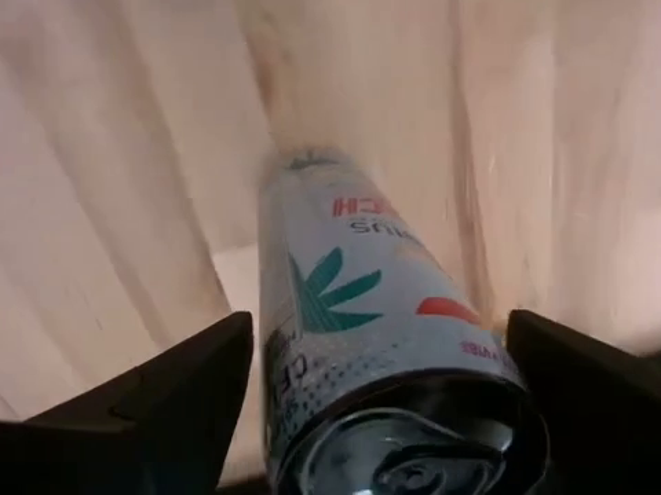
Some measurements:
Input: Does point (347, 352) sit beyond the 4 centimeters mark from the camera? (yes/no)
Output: yes
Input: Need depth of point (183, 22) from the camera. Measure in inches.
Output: The depth is 6.9 inches.
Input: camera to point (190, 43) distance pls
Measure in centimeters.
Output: Its depth is about 18.0 centimeters.
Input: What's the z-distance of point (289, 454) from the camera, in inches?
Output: It's roughly 2.7 inches from the lens.
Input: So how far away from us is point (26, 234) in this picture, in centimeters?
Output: 20.2 centimeters.
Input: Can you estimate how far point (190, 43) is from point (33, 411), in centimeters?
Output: Just about 21.1 centimeters.
